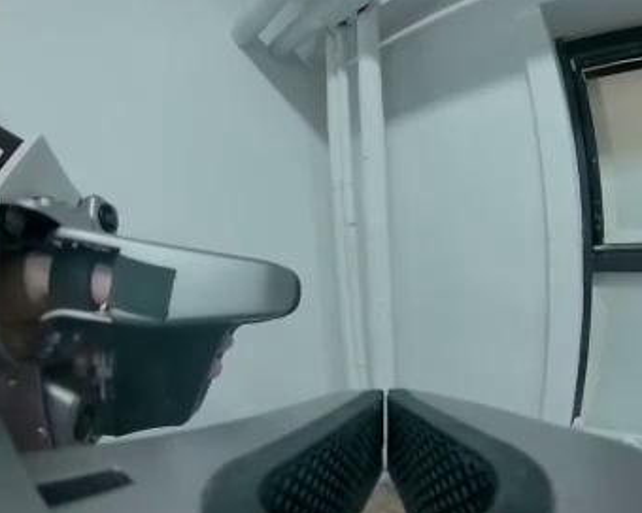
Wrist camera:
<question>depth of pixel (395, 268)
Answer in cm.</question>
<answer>~117.5 cm</answer>
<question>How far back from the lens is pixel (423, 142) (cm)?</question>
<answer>~99.9 cm</answer>
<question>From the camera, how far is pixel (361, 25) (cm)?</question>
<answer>~93.8 cm</answer>
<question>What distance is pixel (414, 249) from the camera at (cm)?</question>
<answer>~108.7 cm</answer>
